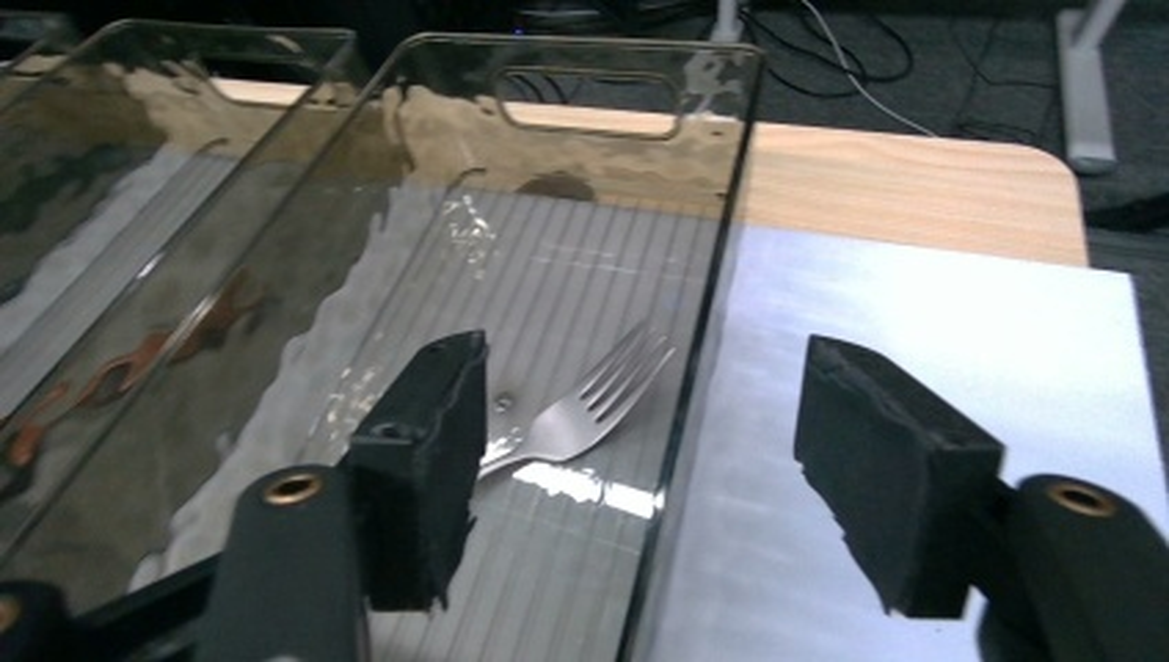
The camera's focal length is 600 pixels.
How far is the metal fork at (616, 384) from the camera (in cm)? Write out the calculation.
Actual size ~ 7.2 cm
Edge pixels: (532, 459), (669, 339)
Size in pixels = sqrt((669 - 532)**2 + (459 - 339)**2) = 182 px
Depth = focal length * actual size / size in pixels = 600 * 7.2 / 182 = 23.7 cm
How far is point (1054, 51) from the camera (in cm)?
131.3
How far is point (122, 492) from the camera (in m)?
0.172
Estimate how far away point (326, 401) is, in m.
0.246
